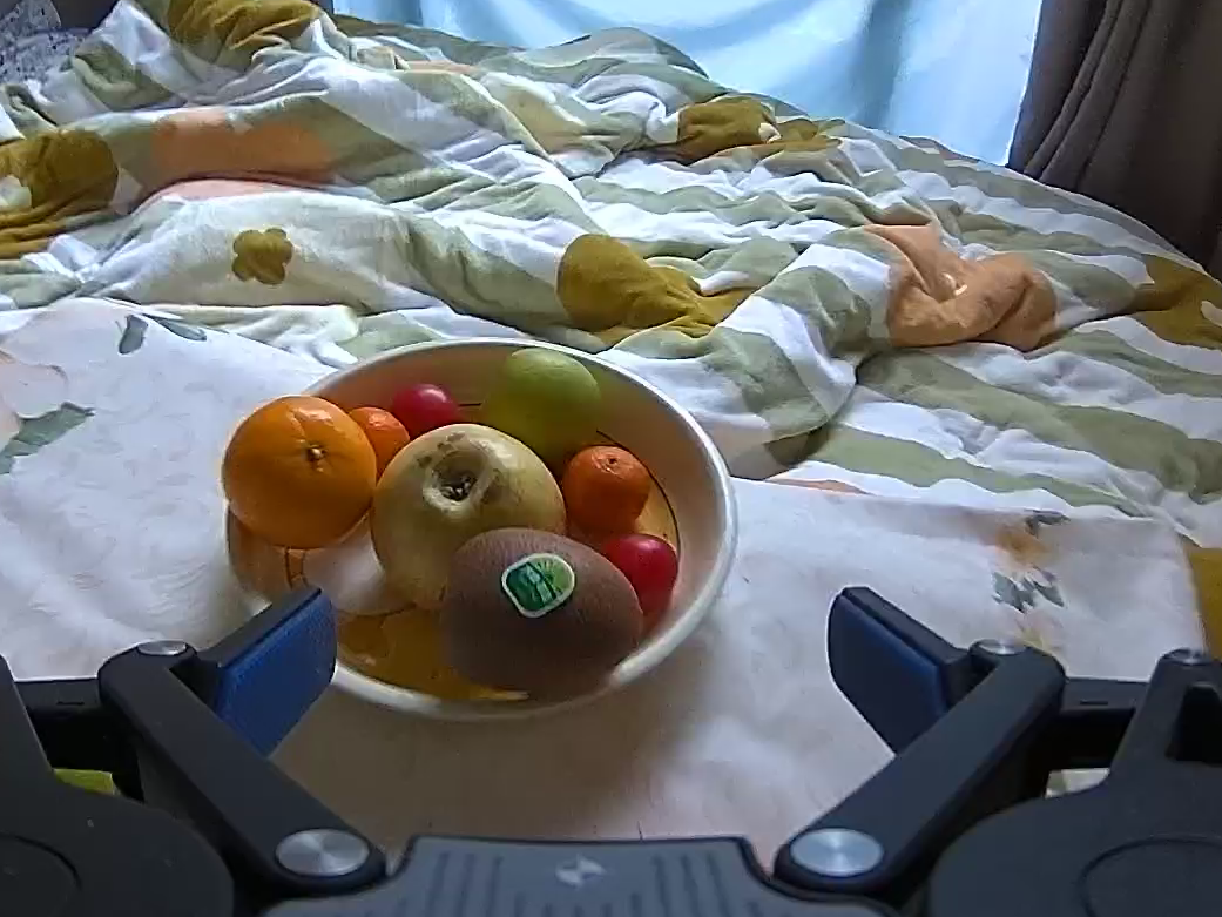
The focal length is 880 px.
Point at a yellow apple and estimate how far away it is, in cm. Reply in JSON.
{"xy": [465, 511], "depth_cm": 28.9}
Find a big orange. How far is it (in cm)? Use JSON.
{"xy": [297, 470], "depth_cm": 29.3}
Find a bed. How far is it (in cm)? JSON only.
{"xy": [976, 376], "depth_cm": 77.0}
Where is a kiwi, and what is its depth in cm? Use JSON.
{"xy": [544, 611], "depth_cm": 24.7}
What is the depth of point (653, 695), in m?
0.301
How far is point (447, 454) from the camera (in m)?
0.299
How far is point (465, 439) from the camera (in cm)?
30.3
